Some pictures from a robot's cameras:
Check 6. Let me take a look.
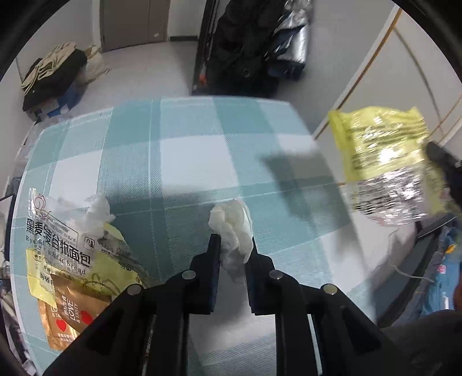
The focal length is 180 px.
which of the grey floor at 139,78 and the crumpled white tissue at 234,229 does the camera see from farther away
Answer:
the grey floor
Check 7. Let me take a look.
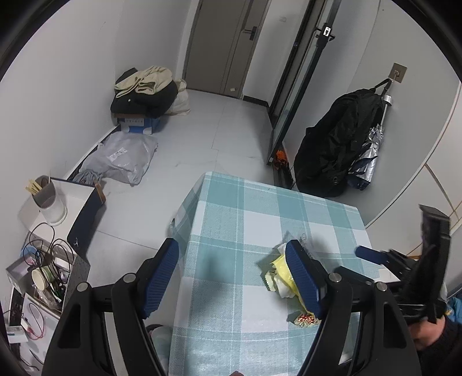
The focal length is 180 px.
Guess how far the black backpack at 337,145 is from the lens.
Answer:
445 mm
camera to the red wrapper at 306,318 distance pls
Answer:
197 mm
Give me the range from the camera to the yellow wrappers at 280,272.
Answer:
216 mm
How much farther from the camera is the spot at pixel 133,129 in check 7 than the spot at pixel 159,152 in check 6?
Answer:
867 mm
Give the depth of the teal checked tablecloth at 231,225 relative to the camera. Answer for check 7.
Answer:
291 mm
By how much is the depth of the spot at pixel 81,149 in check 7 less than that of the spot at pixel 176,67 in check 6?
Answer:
383 mm
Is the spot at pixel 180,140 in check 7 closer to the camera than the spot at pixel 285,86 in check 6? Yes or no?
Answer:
no
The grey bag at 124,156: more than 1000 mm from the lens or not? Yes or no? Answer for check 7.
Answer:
no
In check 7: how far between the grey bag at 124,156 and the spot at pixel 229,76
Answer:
1836 mm
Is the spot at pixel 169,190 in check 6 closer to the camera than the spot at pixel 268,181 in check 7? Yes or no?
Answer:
yes
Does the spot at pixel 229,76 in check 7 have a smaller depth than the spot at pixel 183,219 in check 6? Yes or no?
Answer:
no
